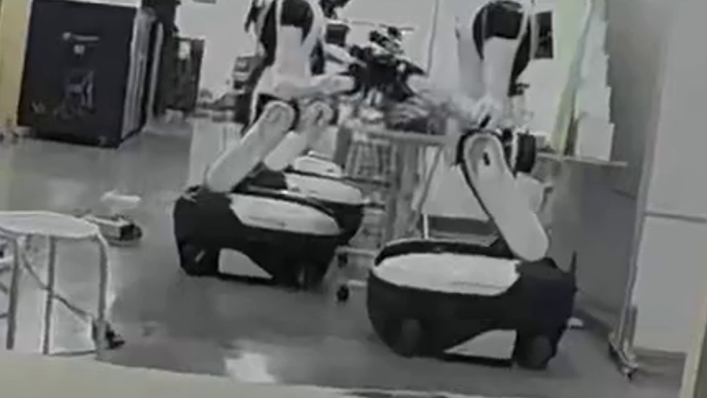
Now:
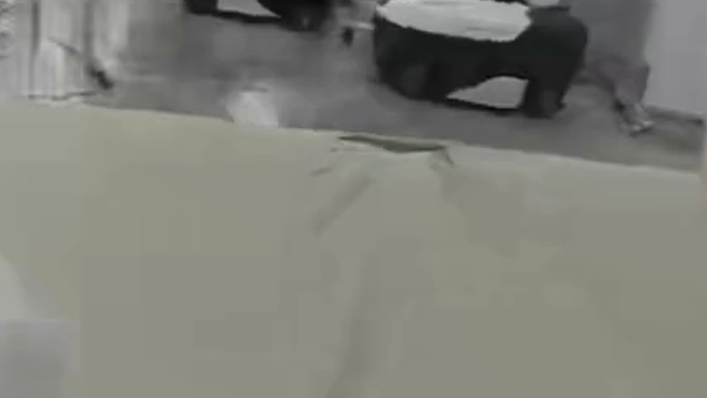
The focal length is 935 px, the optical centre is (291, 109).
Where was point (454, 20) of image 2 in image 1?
[447, 277]
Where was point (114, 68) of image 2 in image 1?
[120, 327]
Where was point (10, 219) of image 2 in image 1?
out of view
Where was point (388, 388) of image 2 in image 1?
out of view
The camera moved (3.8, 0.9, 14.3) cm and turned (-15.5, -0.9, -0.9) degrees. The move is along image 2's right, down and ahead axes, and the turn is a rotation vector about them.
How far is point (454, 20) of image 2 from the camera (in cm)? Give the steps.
Same point in image 1: (447, 277)
Lens distortion: small
Corrected for the turn = (447, 277) rotated by (15.5, 0.9, 0.9) degrees = (460, 25)
Parallax in x = 460 - 454 = 6 px, too small to triangulate
Estimated depth ≈ 297.6 cm
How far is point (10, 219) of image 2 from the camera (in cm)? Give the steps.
Same point in image 1: out of view, so can't triangulate
Estimated depth ≈ 78.6 cm
